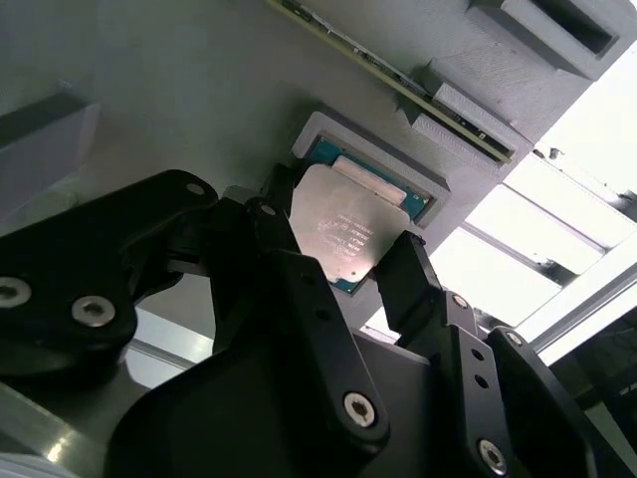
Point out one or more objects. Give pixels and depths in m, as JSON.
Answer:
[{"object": "cpu", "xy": [350, 222], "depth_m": 0.142}]

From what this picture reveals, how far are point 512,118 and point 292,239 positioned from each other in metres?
0.09

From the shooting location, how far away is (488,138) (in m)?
0.12

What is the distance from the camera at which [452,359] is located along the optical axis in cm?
8.7

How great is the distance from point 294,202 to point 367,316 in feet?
0.25

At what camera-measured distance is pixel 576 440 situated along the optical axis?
82 mm

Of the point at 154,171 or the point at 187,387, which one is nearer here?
the point at 187,387

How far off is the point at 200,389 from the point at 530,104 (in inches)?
5.28

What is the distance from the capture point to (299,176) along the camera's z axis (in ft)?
0.45

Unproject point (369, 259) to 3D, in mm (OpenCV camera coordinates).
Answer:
(20, 9, 151)

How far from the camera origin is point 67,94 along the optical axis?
141 mm

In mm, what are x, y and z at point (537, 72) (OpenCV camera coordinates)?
(72, -54, 127)

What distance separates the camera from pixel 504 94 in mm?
131

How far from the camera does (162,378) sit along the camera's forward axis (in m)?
0.24

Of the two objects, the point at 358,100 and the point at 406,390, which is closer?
the point at 406,390

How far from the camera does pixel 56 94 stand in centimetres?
14.1

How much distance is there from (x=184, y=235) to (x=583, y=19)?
0.12m

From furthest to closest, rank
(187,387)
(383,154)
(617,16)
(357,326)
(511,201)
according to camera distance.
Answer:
(357,326), (511,201), (383,154), (617,16), (187,387)
